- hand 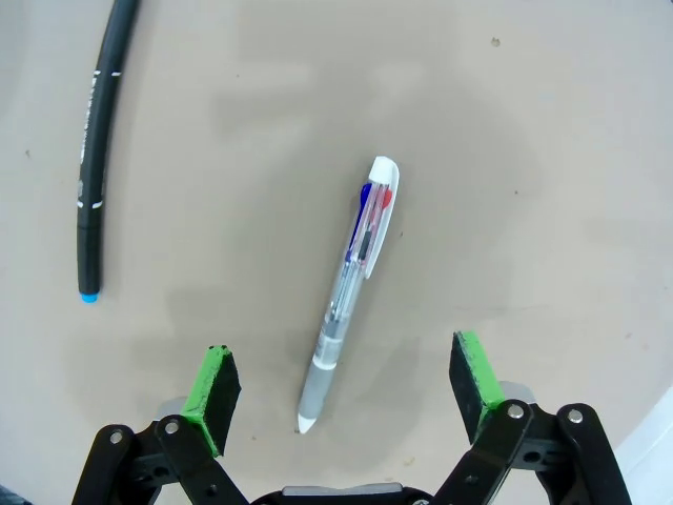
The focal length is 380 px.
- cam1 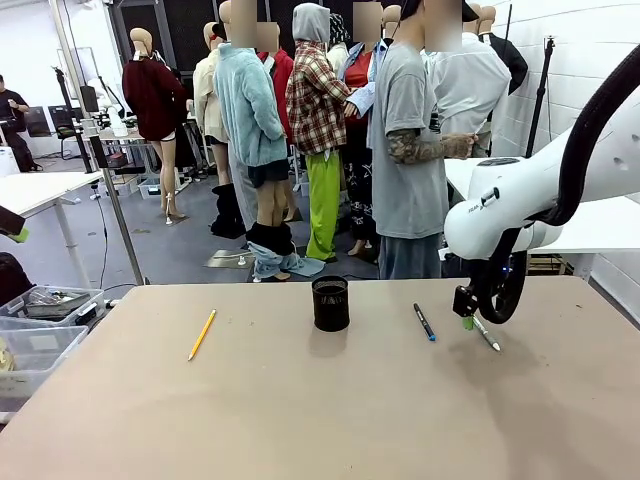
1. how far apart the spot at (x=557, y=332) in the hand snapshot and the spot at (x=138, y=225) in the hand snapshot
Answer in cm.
21.1 cm
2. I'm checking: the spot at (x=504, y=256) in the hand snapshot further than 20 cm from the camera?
No
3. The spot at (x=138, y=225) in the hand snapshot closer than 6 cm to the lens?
No
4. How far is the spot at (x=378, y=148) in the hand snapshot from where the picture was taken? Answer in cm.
13.5 cm
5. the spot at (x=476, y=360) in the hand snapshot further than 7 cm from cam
Yes
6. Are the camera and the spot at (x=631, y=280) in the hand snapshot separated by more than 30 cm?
No
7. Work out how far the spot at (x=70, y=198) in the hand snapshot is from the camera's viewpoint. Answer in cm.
13.2 cm
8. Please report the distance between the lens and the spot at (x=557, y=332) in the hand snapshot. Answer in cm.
18.0 cm
